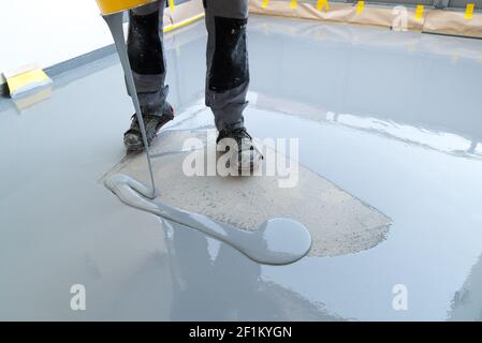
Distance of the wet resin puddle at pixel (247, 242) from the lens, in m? 1.875 meters
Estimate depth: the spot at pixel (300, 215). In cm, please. 199.8 centimeters
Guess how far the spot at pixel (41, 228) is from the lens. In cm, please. 194.7 centimeters
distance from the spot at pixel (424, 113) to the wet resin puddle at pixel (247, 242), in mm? 1473 millimeters
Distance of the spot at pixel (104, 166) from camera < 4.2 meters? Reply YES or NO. YES
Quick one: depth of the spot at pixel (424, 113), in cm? 279.0 centimeters
